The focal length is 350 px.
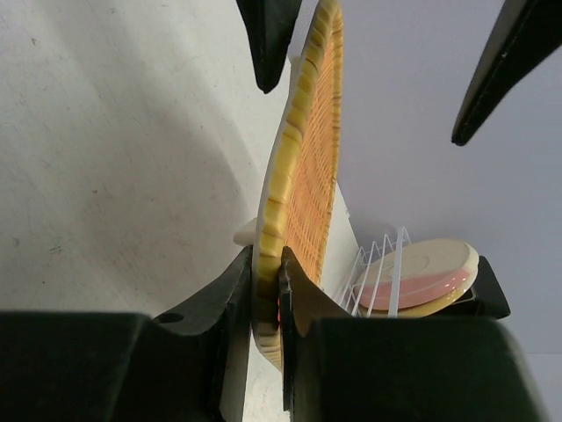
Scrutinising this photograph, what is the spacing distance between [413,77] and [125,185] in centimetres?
51.3

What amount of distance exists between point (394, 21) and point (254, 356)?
53.2 centimetres

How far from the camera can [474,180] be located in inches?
24.43

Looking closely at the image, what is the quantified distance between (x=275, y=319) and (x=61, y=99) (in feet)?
0.646

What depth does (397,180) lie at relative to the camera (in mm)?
670

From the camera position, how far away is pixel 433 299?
1.590 feet

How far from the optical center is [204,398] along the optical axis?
2.52 inches

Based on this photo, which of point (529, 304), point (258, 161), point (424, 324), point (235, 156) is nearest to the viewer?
point (424, 324)

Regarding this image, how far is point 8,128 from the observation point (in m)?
0.182

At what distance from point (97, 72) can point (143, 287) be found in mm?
153

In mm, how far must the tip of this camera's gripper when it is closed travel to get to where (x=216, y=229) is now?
178

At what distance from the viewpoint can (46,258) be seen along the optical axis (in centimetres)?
18.5

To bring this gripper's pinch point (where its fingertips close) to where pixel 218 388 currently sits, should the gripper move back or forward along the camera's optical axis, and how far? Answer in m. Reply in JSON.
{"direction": "back", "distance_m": 0.084}

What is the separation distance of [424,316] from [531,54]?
44.6 centimetres

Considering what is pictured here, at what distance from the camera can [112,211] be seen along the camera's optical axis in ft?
0.746

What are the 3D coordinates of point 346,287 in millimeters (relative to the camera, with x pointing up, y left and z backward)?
(-121, -109, -578)

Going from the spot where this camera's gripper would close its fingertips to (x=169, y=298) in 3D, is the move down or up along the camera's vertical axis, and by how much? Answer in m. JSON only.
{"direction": "down", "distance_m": 0.044}

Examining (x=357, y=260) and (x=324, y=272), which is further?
(x=357, y=260)

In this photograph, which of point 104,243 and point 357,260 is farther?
point 357,260

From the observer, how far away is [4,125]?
0.593 ft

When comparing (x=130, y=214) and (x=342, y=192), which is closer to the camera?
(x=130, y=214)

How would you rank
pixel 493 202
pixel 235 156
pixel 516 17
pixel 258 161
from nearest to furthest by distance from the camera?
pixel 516 17
pixel 235 156
pixel 258 161
pixel 493 202

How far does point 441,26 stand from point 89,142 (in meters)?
0.537

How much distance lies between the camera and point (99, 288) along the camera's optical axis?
0.208 meters

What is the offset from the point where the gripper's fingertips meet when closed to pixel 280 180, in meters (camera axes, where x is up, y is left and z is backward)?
(0.028, -0.006, 0.034)

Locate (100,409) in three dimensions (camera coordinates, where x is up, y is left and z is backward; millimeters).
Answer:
(-17, 16, -30)

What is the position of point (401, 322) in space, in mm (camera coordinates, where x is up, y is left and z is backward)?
(-11, -12, -34)
